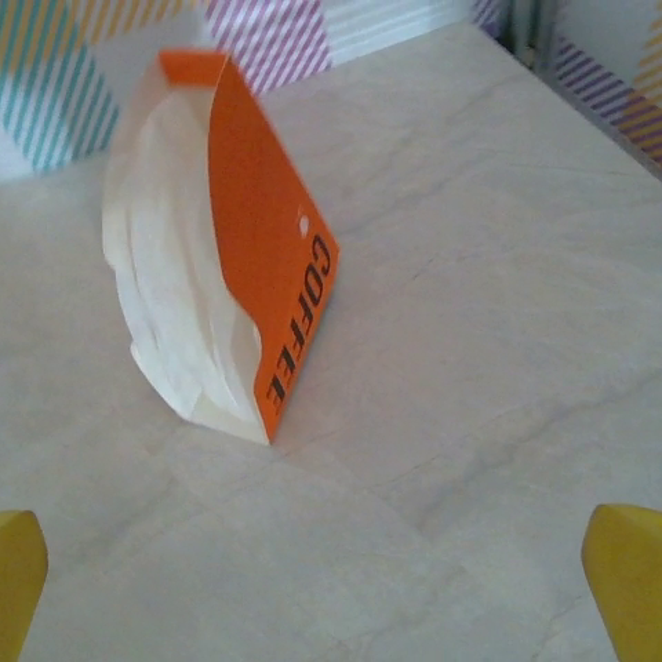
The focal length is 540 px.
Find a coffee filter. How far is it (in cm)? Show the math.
Pixel: (178, 276)
Edges: (164, 399), (257, 103)
Size in pixels = sqrt((257 - 164)^2 + (399 - 103)^2) = 310 px
Actual size: about 14.5 cm
Depth = focal length * actual size / size in pixels = 540 * 14.5 / 310 = 25.3 cm
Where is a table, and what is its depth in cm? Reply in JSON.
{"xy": [530, 345], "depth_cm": 26.9}
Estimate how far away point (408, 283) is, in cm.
30.7
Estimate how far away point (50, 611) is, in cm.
24.0
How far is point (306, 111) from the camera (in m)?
0.425
